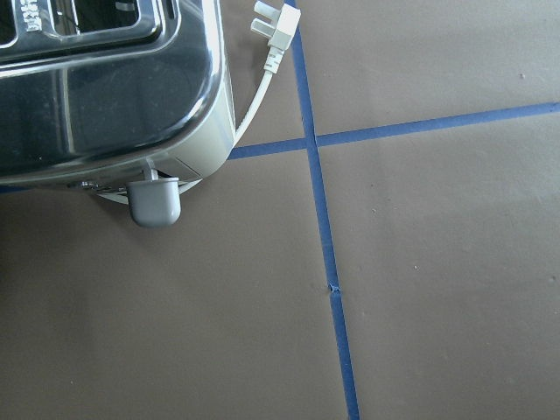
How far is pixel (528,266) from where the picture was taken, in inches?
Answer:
approx. 14.8 inches
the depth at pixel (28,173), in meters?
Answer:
approx. 0.176 meters
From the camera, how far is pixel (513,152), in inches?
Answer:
approx. 14.8 inches
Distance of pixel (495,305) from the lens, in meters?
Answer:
approx. 0.374 meters
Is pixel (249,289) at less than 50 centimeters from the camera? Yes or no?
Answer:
yes
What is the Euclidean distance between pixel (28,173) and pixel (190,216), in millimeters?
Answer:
approx. 183 millimeters
